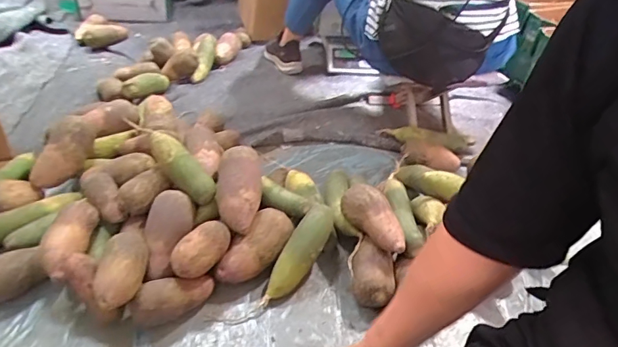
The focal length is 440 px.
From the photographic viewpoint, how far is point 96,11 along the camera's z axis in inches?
75.40

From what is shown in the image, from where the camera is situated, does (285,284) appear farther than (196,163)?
No

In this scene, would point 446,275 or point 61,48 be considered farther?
point 61,48

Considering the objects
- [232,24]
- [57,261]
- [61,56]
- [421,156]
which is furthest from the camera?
[232,24]

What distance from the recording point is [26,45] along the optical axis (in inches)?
61.06

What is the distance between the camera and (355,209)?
32.68 inches

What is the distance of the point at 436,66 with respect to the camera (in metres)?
1.003

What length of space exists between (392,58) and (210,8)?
130.1cm

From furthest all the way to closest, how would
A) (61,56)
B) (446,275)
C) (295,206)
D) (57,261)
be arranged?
(61,56) → (295,206) → (57,261) → (446,275)

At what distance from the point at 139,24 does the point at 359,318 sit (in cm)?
163.4

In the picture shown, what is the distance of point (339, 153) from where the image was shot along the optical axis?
1.176 metres

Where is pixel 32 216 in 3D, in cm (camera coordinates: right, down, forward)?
(-53.4, 8.3, 85.9)

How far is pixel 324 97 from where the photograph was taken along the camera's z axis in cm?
142.5

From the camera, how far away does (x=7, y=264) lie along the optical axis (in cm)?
72.9

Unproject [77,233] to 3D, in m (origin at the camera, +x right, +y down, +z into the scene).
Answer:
(-0.396, 0.103, 0.758)

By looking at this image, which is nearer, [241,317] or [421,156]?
[241,317]

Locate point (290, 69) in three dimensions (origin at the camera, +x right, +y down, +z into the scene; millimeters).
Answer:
(-63, -362, 1545)

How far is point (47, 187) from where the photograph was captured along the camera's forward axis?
932mm

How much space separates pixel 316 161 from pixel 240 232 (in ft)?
1.319

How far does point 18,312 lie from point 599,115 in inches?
32.98

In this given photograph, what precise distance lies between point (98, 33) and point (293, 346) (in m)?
1.390

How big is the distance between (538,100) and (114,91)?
1192mm

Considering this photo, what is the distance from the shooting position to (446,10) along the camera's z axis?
985 mm
